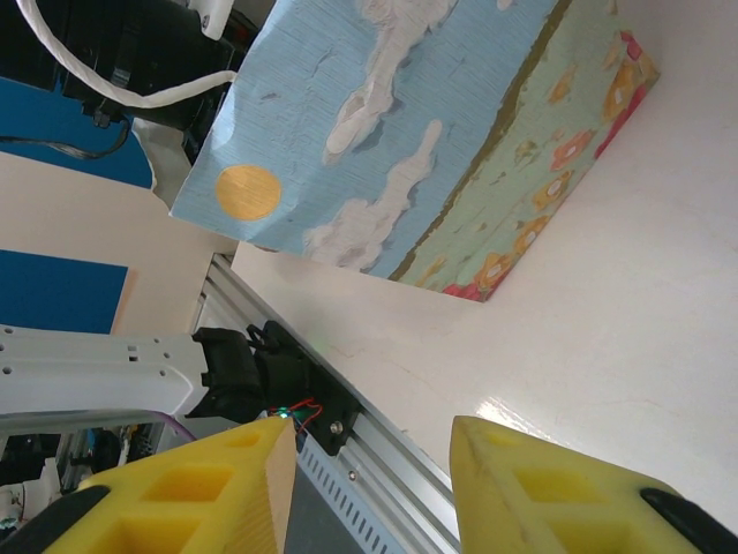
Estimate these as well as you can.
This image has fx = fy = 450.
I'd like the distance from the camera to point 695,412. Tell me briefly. Estimated at 276 mm.
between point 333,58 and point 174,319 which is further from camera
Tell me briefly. Point 174,319 is deeper.
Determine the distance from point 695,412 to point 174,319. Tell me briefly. About 714 mm apart.
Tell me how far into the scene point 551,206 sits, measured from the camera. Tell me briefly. The depth is 343 mm.
